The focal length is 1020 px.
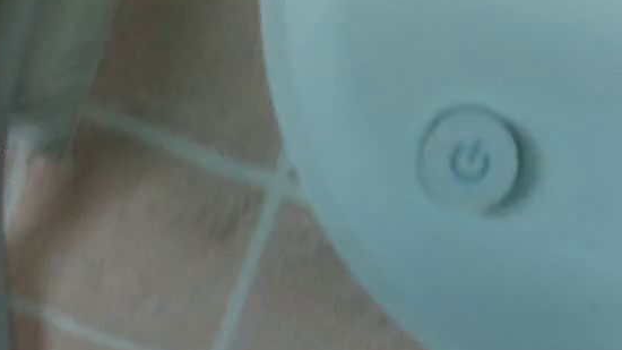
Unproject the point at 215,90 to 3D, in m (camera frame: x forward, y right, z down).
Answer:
(0.196, -0.018, -0.016)

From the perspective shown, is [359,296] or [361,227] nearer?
[361,227]

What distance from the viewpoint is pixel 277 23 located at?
16.3cm

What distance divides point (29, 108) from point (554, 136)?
0.099m

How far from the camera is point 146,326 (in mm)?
205

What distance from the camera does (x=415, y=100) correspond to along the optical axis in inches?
6.20

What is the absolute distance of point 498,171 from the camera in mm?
154

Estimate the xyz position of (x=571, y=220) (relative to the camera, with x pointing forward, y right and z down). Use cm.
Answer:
(15.5, 4.0, 0.7)

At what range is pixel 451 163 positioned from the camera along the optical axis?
0.510 ft

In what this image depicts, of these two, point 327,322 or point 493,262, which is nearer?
point 493,262

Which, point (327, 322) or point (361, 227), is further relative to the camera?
point (327, 322)

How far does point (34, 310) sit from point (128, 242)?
2.4cm

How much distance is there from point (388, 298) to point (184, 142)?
0.054 meters

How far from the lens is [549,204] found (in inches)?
6.11

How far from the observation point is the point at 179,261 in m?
0.202

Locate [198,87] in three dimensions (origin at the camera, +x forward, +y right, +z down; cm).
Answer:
(19.6, -2.1, -1.6)

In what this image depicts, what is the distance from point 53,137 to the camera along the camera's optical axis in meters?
0.202

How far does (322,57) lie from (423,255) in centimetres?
3.5

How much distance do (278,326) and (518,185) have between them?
0.065 meters

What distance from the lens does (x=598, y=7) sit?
0.149m
